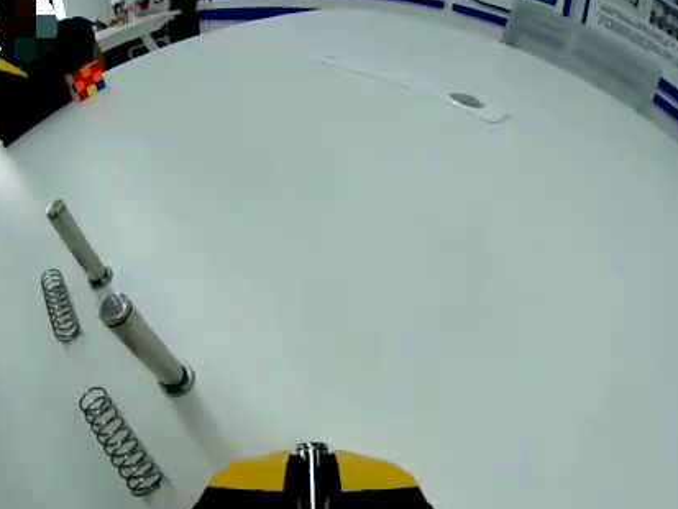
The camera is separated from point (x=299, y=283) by 17.0 cm.
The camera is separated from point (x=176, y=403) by 12.5 cm.
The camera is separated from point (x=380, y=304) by 16.2 cm.
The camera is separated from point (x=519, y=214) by 21.4 cm.
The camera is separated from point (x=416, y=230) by 19.7 cm.
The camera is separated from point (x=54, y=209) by 12.6 cm.
